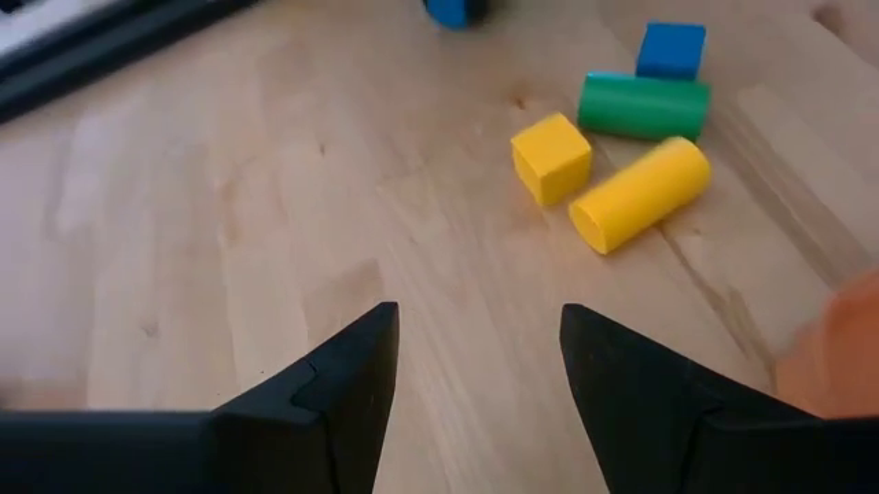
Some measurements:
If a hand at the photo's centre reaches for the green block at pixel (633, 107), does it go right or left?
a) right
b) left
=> a
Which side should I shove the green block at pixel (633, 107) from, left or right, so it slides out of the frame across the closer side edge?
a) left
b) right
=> a
